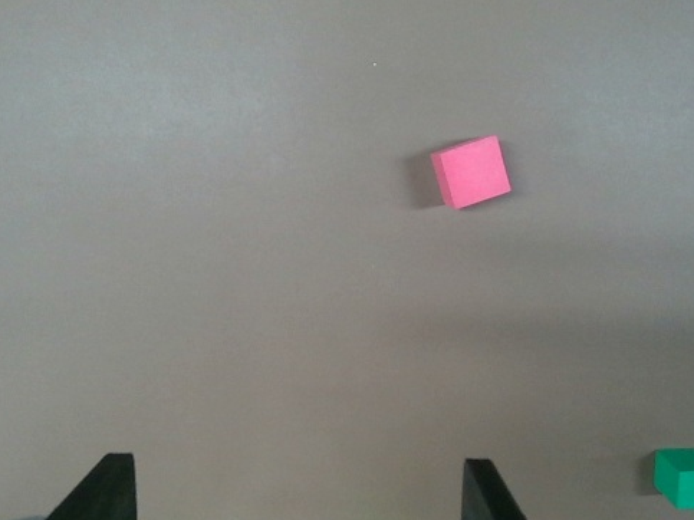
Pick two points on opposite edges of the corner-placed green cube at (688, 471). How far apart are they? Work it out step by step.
True size ~ 6.9 cm
Opposite edges: (688, 448), (688, 507)
Size in the image = 507 - 448 = 59 px
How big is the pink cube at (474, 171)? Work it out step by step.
True size ~ 6.5 cm
Opposite edges: (439, 182), (503, 163)
Size in the image = sqrt((503 - 439)**2 + (182 - 163)**2) = 67 px
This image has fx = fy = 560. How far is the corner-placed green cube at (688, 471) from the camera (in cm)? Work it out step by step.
Distance from the camera = focal length * true size / size in the image = 560 * 6.9 / 59 = 65.5 cm
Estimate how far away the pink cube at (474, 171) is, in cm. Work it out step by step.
Distance from the camera = focal length * true size / size in the image = 560 * 6.5 / 67 = 54.3 cm
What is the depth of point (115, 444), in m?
0.699
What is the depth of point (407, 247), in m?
0.639
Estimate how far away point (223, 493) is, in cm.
71.1
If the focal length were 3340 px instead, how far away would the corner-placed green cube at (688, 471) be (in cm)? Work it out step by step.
Distance from the camera = focal length * true size / size in the image = 3340 * 6.9 / 59 = 390.6 cm
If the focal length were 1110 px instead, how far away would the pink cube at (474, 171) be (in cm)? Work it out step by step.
Distance from the camera = focal length * true size / size in the image = 1110 * 6.5 / 67 = 107.7 cm
